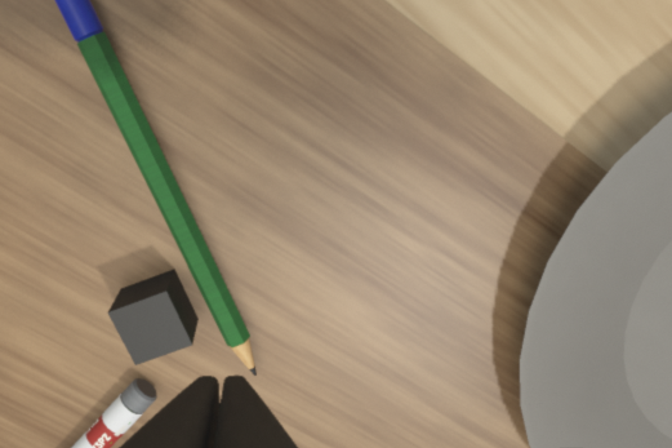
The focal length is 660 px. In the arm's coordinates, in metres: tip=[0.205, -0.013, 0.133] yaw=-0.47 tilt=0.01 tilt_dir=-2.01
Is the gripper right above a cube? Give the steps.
Cube: pixel (154, 316)
Going straight down, the gripper lands at: (243, 216)
Gap right in the picture ≈ -0.031 m
Gap up in the picture ≈ -0.029 m
Picture right, in the arm's axes = (cos(yaw), sin(yaw)) = (cos(-0.47), sin(-0.47)) = (0.892, -0.453)
Picture up, in the arm's axes = (-sin(yaw), cos(yaw)) = (0.453, 0.892)
Move = gap right * picture right + gap up * picture up = -0.031 * (0.892, -0.453) + (-0.029) * (0.453, 0.892) = (-0.041, -0.012) m
Goal = tip + move = (0.205, -0.013) + (-0.041, -0.012) = (0.164, -0.025) m
Length of the move = sqrt((-0.041)^2 + (-0.012)^2) = 0.043 m
Lined up (within 0.02 m)? 0.043 >= 0.02, so no
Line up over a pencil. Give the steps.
Pencil: pixel (154, 165)
Going straight down, the gripper lands at: (243, 216)
Gap right in the picture ≈ -0.029 m
Gap up in the picture ≈ 0.021 m
Picture right, in the arm's axes = (cos(yaw), sin(yaw)) = (cos(-0.47), sin(-0.47)) = (0.892, -0.453)
Picture up, in the arm's axes = (-sin(yaw), cos(yaw)) = (0.453, 0.892)
Move = gap right * picture right + gap up * picture up = -0.029 * (0.892, -0.453) + 0.021 * (0.453, 0.892) = (-0.016, 0.032) m
Goal = tip + move = (0.205, -0.013) + (-0.016, 0.032) = (0.189, 0.019) m
Length of the move = sqrt((-0.016)^2 + 0.032^2) = 0.036 m
Already lined up (within 0.02 m)? 0.036 >= 0.02, so no
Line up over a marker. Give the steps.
Marker: pixel (114, 422)
Going straight down, the gripper lands at: (243, 216)
Gap right in the picture ≈ -0.053 m
Gap up in the picture ≈ -0.079 m
Picture right, in the arm's axes = (cos(yaw), sin(yaw)) = (cos(-0.47), sin(-0.47)) = (0.892, -0.453)
Picture up, in the arm's axes = (-sin(yaw), cos(yaw)) = (0.453, 0.892)
Move = gap right * picture right + gap up * picture up = -0.053 * (0.892, -0.453) + (-0.079) * (0.453, 0.892) = (-0.083, -0.046) m
Goal = tip + move = (0.205, -0.013) + (-0.083, -0.046) = (0.122, -0.059) m
Length of the move = sqrt((-0.083)^2 + (-0.046)^2) = 0.095 m
Already lined up (within 0.02 m)? 0.095 >= 0.02, so no
